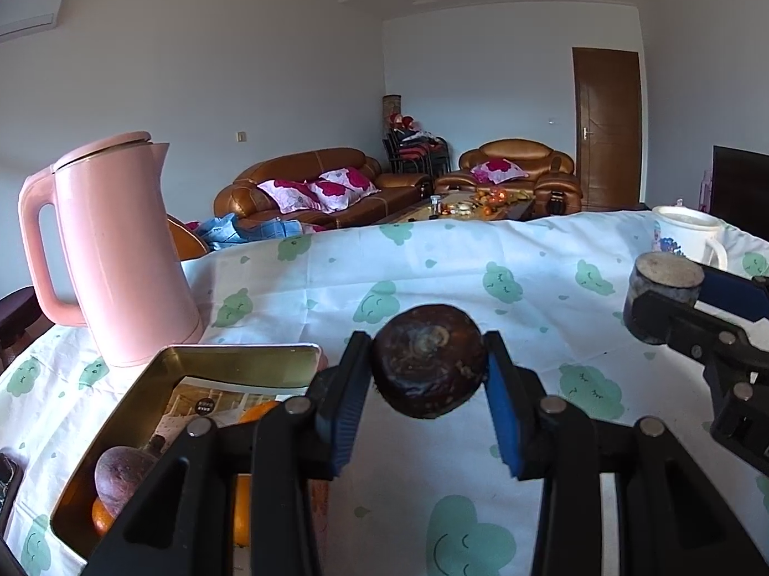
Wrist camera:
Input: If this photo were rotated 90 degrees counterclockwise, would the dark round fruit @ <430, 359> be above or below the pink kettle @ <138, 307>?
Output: Above.
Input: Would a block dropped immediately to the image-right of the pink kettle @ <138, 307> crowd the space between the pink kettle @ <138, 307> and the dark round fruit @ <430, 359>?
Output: Yes.
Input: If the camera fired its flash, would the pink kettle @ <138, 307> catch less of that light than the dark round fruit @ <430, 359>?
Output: Yes.
